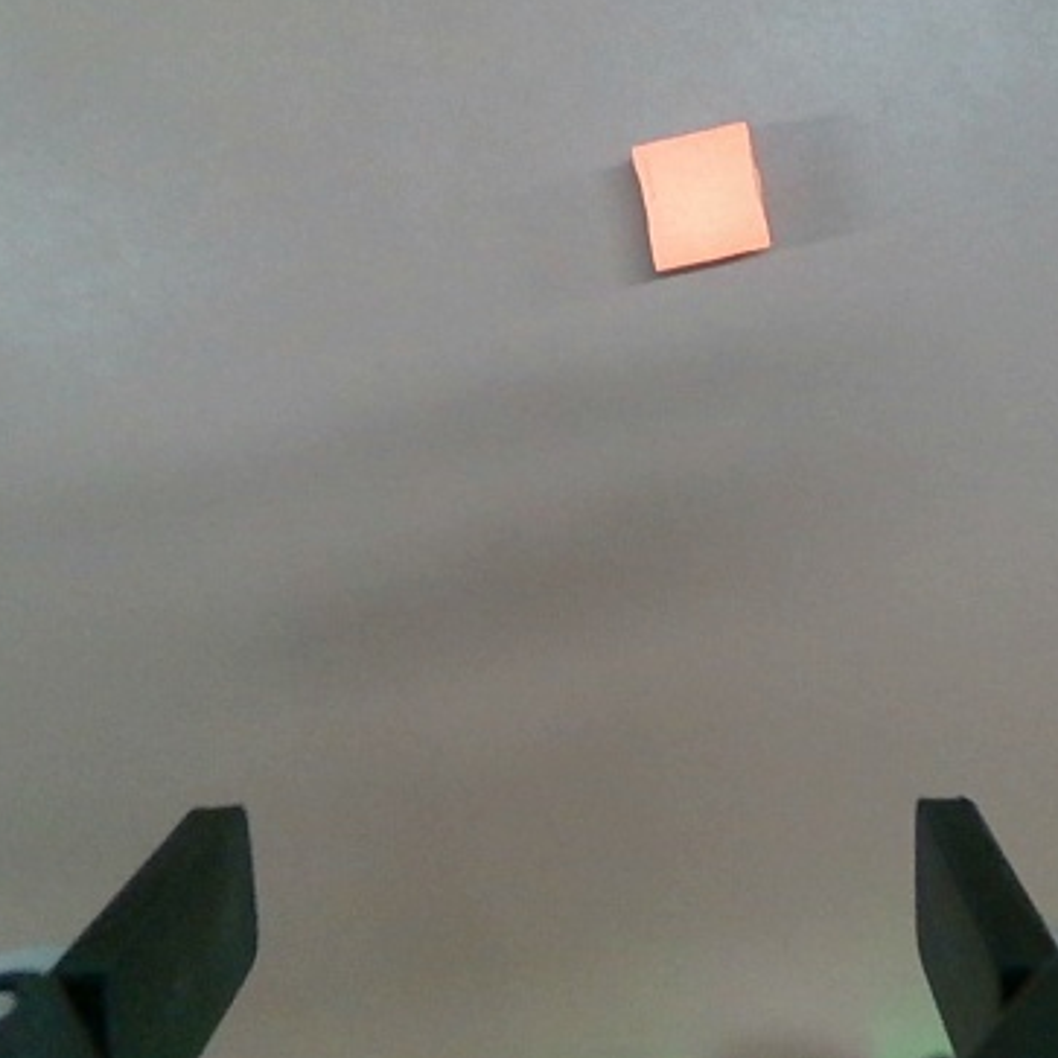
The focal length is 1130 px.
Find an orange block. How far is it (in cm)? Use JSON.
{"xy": [700, 185], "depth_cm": 56.1}
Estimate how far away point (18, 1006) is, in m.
0.103
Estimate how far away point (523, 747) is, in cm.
69.0
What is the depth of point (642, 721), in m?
0.680
